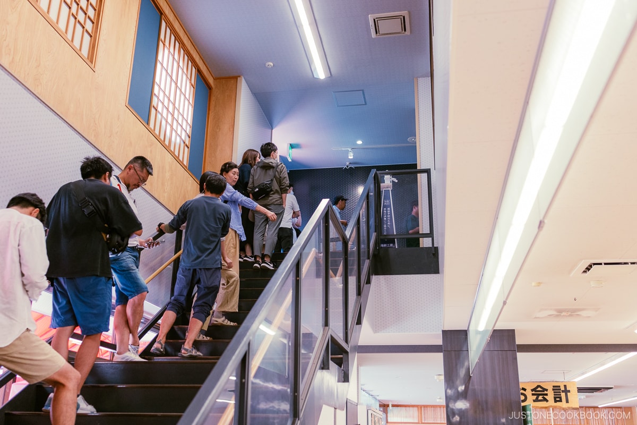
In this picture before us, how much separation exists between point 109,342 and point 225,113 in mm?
3749

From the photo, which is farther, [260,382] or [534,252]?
[534,252]

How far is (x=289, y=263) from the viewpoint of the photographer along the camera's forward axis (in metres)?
2.79

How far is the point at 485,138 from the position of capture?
276 centimetres

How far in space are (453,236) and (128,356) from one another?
2372mm

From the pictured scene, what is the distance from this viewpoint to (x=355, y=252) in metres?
5.08

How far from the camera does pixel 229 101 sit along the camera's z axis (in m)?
7.84

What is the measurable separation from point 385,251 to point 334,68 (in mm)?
2816

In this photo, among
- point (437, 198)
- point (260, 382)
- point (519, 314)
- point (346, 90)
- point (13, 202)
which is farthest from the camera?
point (346, 90)

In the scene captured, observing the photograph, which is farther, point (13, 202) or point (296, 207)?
point (296, 207)

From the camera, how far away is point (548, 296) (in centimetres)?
543

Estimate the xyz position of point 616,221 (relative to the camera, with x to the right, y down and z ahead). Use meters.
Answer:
(1.86, 0.05, 3.44)

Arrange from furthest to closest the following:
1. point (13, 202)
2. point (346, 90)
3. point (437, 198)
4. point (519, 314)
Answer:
point (346, 90) → point (519, 314) → point (437, 198) → point (13, 202)

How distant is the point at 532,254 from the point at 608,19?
8.50 feet

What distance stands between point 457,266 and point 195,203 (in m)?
2.24

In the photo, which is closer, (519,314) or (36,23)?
(36,23)

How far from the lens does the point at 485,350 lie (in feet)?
23.2

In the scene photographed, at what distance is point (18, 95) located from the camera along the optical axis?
371cm

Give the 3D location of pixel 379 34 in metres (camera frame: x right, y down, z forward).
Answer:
(0.78, -2.25, 6.96)

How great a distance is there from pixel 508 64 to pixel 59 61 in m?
3.49

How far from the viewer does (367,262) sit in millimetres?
5770

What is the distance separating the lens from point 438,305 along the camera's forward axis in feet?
21.7

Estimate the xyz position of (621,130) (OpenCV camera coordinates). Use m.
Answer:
(1.31, -0.36, 2.38)
